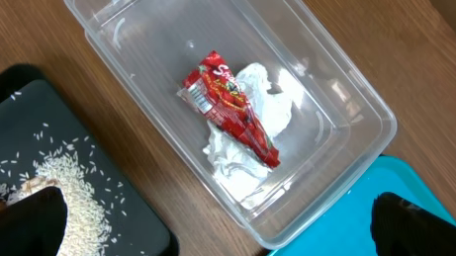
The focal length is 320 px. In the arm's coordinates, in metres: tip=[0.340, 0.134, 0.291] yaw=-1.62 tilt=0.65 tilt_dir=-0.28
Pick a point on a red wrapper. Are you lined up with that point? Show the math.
Red wrapper: pixel (214, 94)
Where the gripper would land if lowered vertically: (176, 162)
Error right in the image ≈ 0.033 m
Error up in the image ≈ 0.074 m
Image right, in the arm's axes = (cos(yaw), sin(yaw)) = (cos(-1.62), sin(-1.62)) = (-0.049, -0.999)
Image up, in the arm's axes = (-sin(yaw), cos(yaw)) = (0.999, -0.049)
Move = error right × image right + error up × image up = 0.033 × (-0.049, -0.999) + 0.074 × (0.999, -0.049) = (0.072, -0.037) m
Goal = tip + move = (0.340, 0.134) + (0.072, -0.037) = (0.412, 0.097) m
Length of the move = √(0.072² + (-0.037)²) = 0.081 m
Lined up (within 0.02 m)? 0.081 ≥ 0.02, so no
